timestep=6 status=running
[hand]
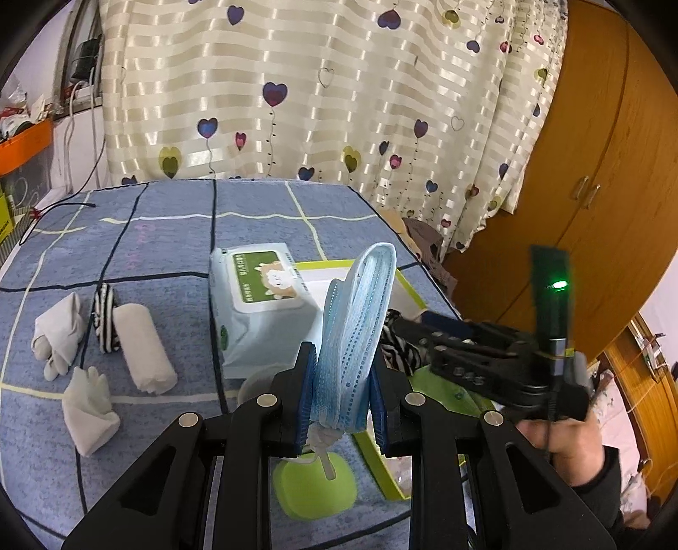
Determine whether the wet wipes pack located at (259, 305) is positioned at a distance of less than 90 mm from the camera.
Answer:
No.
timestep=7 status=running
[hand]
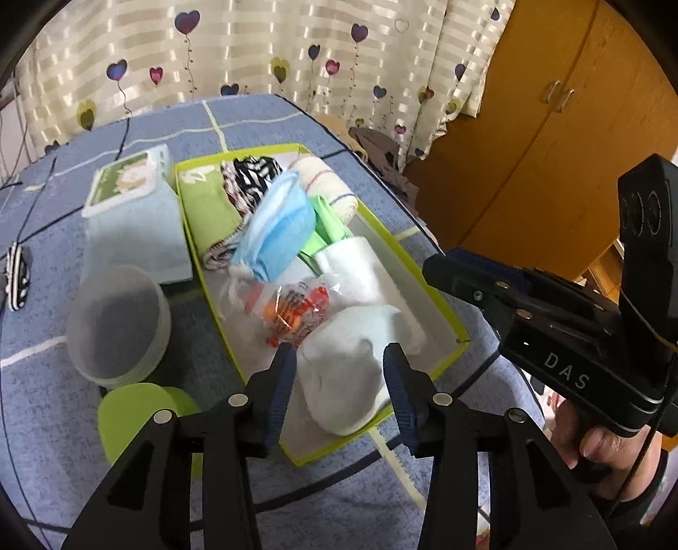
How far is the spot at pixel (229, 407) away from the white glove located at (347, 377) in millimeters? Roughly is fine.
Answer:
75 mm or so.
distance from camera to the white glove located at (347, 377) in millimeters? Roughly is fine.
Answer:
It's 133 mm away.
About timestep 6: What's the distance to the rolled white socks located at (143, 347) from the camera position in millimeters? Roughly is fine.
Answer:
170 mm, roughly.
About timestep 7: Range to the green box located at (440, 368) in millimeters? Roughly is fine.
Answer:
Approximately 168 mm.
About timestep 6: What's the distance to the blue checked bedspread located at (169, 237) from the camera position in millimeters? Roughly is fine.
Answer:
299 mm, roughly.
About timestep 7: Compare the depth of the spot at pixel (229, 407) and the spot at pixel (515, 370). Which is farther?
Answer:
The more distant is the spot at pixel (515, 370).
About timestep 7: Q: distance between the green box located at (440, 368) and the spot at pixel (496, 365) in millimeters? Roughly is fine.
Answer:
Best guess: 68 mm.
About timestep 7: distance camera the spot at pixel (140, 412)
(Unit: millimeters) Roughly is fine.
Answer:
It's 74 mm away.
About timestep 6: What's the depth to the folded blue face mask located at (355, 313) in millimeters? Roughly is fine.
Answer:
The depth is 103 mm.
